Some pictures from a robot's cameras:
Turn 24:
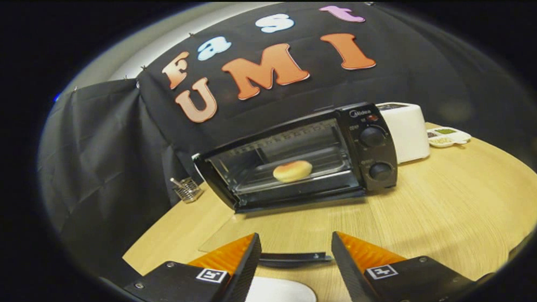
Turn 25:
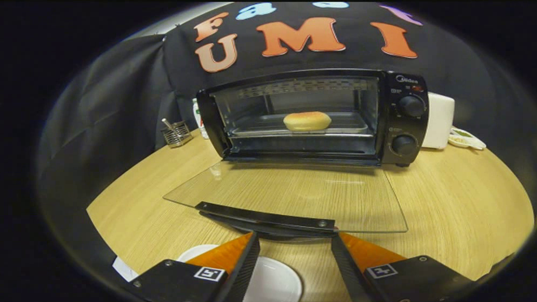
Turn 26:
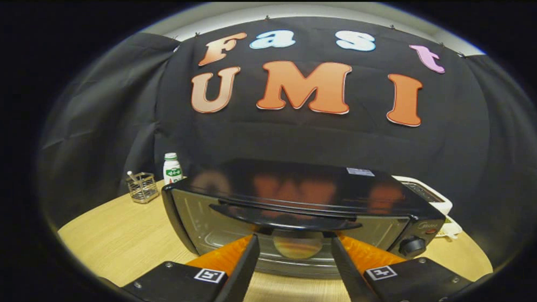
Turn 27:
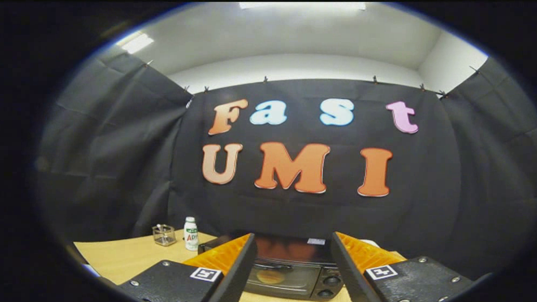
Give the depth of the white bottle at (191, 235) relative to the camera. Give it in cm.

63.1 centimetres or so.

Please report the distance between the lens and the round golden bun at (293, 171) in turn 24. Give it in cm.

About 30.1 centimetres from the camera.

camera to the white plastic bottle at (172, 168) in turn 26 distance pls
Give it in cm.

Roughly 51.1 centimetres from the viewpoint.

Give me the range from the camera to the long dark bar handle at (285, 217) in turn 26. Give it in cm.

Approximately 15.1 centimetres.

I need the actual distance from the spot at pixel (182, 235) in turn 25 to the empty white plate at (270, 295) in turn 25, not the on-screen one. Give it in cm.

16.4 centimetres

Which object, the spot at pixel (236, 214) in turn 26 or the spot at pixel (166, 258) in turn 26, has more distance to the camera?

The spot at pixel (166, 258) in turn 26 is the more distant one.

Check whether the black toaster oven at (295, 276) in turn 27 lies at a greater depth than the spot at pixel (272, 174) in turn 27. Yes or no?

no

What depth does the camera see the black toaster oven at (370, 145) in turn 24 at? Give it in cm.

About 20.5 centimetres from the camera.

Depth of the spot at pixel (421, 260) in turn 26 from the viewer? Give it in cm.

Roughly 5.1 centimetres from the viewpoint.

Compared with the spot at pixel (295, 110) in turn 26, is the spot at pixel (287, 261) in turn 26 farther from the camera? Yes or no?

no

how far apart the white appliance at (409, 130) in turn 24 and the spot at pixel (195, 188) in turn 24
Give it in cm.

82.2 centimetres

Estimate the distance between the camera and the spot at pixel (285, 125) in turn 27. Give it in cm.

I'd say 99.5 centimetres.

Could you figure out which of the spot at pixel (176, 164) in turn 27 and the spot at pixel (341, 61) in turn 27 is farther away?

I think the spot at pixel (341, 61) in turn 27.

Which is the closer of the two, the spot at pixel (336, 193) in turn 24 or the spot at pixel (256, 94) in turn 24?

It's the spot at pixel (336, 193) in turn 24.

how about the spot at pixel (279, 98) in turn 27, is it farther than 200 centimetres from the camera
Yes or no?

no

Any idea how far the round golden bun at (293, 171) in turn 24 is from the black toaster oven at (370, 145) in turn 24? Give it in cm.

Close to 14.2 centimetres.

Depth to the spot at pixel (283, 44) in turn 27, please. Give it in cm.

About 167.0 centimetres from the camera.

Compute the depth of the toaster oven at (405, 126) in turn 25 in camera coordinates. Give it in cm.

Roughly 16.7 centimetres from the viewpoint.

